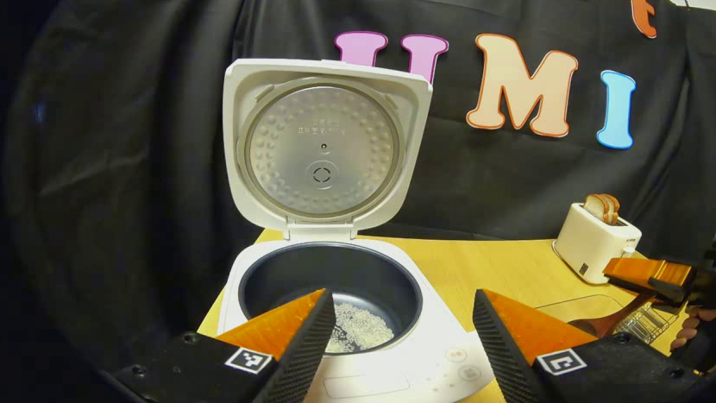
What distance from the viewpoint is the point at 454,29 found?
52.7cm

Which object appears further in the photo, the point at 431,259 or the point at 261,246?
the point at 431,259

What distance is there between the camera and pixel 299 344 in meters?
0.10

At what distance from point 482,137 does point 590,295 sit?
0.52 meters

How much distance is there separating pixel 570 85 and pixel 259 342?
33.31 inches

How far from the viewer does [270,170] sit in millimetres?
309

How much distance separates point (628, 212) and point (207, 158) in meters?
1.32

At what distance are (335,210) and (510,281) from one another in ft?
1.36

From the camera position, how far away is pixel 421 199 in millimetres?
736

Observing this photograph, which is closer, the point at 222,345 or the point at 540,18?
the point at 222,345

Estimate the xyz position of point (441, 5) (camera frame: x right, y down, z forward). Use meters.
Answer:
(0.185, -0.557, 0.504)

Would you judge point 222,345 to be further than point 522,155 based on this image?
No

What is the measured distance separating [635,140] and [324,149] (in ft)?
3.08

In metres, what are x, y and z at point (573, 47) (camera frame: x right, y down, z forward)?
(0.566, -0.470, 0.463)

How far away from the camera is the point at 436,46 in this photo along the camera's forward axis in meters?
0.56

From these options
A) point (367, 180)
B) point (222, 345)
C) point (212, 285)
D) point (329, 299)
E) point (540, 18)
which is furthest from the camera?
point (212, 285)

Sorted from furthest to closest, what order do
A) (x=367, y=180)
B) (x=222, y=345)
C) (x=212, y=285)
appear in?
1. (x=212, y=285)
2. (x=367, y=180)
3. (x=222, y=345)

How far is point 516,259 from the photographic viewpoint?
0.58 metres

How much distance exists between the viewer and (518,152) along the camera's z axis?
2.072 feet

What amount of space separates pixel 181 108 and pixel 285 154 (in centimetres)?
41.8

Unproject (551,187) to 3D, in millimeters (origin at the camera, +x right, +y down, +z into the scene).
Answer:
(554, -34, 654)

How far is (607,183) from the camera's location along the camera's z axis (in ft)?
1.98

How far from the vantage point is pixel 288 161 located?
307 millimetres
